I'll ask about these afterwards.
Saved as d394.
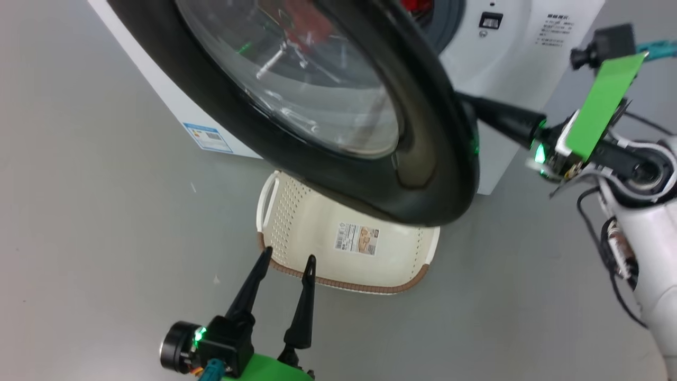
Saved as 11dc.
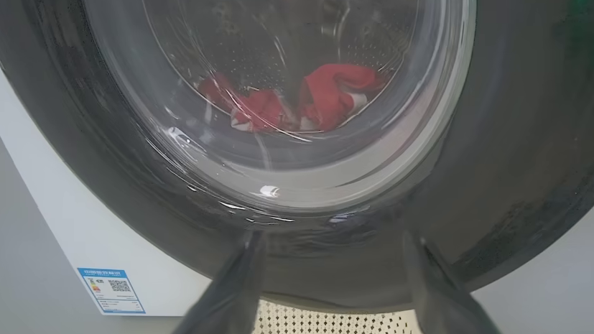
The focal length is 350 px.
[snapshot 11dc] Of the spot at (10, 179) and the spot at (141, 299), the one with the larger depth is the spot at (10, 179).
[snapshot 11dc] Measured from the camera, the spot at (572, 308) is 603mm away.
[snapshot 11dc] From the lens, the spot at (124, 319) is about 621mm away.
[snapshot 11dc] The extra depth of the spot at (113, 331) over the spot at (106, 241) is 109mm.
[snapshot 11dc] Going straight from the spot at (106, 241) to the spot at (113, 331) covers 219mm.
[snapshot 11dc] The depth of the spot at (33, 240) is 790mm.
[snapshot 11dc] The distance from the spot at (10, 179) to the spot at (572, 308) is 1351mm.
